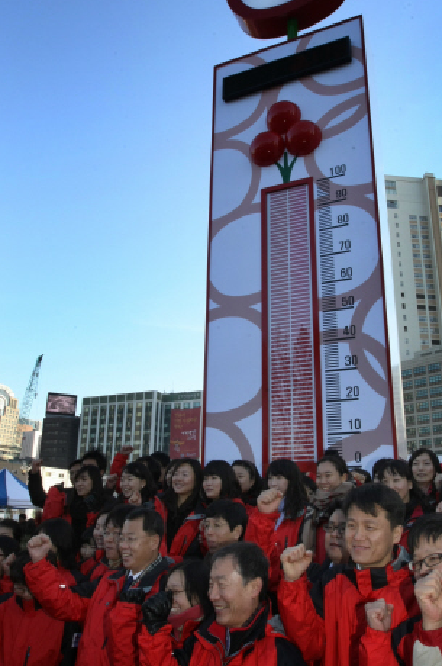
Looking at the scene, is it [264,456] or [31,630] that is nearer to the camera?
[31,630]

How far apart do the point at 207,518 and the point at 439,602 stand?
1.61 meters

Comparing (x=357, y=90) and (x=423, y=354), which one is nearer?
(x=357, y=90)

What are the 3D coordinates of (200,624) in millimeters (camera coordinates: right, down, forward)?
(-80, 1153, 2094)

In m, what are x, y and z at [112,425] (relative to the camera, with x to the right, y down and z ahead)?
(-15.36, 13.23, 77.11)

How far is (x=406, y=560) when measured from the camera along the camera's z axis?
206cm

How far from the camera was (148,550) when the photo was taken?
8.61 feet

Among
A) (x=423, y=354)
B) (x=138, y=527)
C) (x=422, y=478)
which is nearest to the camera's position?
(x=138, y=527)

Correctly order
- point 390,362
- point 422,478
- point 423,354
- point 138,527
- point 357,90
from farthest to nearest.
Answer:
point 423,354 > point 357,90 > point 390,362 > point 422,478 > point 138,527

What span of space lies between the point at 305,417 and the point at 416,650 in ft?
14.4

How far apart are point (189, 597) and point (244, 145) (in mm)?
6301

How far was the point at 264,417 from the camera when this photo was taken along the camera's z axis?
6110 mm

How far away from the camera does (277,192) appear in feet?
22.5

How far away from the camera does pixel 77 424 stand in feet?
185

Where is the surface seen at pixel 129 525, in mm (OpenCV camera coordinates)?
(-444, 942, 2623)

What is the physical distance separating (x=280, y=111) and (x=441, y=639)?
6549 millimetres

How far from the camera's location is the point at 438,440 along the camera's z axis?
5549cm

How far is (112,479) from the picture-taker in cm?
505

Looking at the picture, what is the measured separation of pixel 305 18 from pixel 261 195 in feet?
9.18

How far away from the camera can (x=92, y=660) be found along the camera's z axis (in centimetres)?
244

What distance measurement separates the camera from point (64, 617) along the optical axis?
8.62 feet

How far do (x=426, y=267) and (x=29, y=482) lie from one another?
2832 inches
